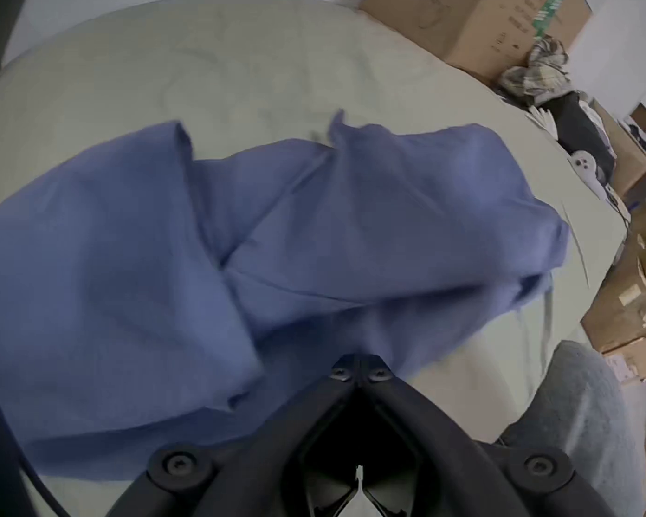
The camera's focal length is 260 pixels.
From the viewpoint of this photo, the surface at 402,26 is 0.573 m away.
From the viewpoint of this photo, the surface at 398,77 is 0.299 m away.
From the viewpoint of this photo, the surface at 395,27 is 0.596 m away.
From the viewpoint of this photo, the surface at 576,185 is 0.343 m away.
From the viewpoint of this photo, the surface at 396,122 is 0.223 m away.
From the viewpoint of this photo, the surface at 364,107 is 0.223 m away.
